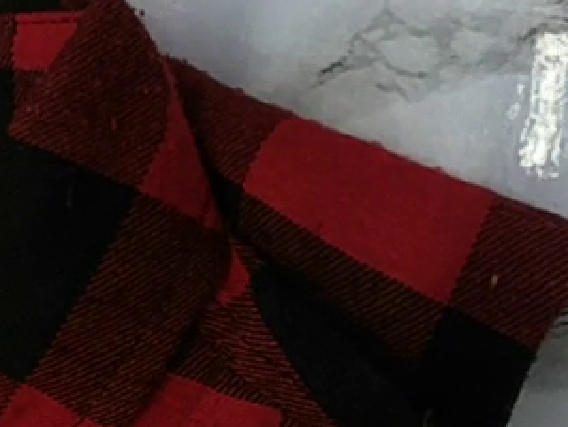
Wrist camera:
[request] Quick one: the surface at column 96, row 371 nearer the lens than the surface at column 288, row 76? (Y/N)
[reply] Y.
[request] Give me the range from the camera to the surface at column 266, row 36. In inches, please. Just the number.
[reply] 5.4
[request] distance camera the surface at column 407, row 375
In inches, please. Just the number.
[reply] 4.0
